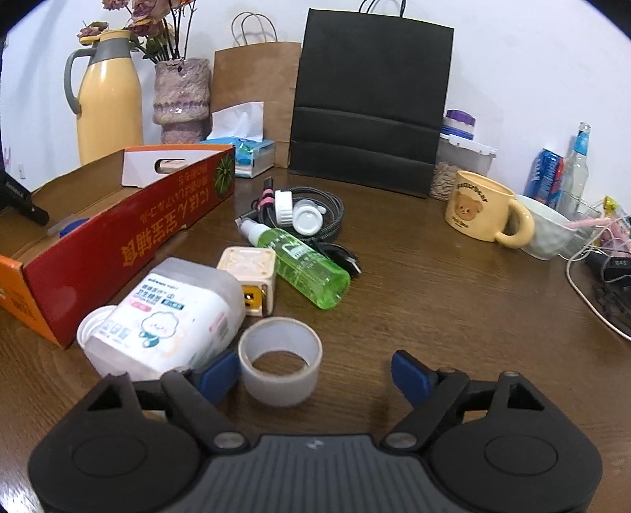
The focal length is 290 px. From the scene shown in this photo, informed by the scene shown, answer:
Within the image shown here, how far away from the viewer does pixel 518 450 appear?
0.044 meters

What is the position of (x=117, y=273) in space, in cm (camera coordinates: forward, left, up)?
(20.2, 16.3, 0.9)

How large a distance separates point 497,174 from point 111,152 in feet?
2.552

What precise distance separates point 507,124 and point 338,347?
23.74 inches

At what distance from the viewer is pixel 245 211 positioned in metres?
0.356

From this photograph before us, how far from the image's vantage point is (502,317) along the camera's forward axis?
23.2cm

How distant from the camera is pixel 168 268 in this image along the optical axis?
16.6 centimetres

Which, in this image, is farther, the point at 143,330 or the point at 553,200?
the point at 553,200

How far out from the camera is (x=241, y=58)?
1.519ft

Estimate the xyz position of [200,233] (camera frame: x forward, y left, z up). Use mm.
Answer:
(300, 126, 55)

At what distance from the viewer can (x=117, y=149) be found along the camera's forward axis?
400 mm

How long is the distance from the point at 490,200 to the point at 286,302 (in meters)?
0.307

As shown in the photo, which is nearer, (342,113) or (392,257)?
(392,257)

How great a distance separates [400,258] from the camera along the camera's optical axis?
297mm

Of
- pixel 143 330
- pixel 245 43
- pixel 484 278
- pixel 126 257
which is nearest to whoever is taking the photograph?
pixel 143 330

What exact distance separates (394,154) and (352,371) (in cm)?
40.9

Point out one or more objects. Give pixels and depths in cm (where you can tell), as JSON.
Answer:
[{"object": "tabletop", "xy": [434, 284], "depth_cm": 26.5}, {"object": "red box wall", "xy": [130, 237], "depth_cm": 20.8}, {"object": "bear mug", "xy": [483, 215], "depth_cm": 34.8}, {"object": "tape roll", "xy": [280, 360], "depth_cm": 16.9}, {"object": "coiled cable", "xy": [337, 214]}]

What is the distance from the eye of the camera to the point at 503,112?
44.0cm
